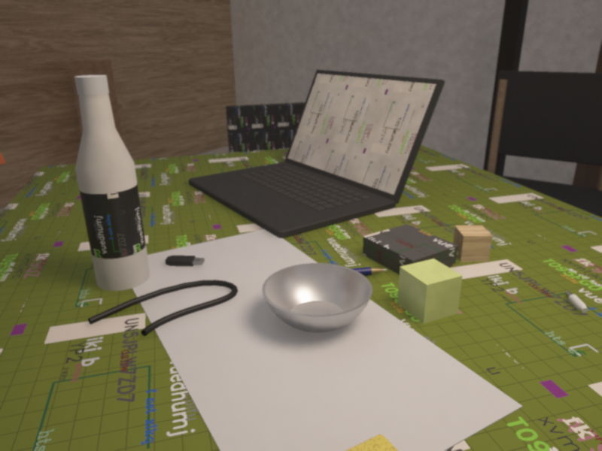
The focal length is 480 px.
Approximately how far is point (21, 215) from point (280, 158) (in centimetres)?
55.4

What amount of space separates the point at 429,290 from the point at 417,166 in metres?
0.627

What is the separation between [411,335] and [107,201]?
1.112ft

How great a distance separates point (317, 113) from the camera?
39.23 inches

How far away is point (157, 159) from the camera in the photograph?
113.6 cm

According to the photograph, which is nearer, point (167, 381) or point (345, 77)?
point (167, 381)

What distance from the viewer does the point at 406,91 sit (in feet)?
2.693

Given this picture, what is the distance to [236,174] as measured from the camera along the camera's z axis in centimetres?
95.6

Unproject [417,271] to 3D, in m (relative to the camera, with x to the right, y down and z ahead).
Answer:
(0.118, 0.047, 0.490)

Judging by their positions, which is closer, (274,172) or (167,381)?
(167,381)

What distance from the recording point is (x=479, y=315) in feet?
1.618

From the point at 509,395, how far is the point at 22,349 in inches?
16.89

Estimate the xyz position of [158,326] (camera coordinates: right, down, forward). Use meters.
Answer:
(-0.140, 0.099, 0.475)

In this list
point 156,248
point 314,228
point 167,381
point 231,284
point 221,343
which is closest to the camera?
point 167,381

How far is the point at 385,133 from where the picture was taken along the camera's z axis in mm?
839

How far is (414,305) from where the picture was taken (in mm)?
489

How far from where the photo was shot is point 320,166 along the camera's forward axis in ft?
3.127
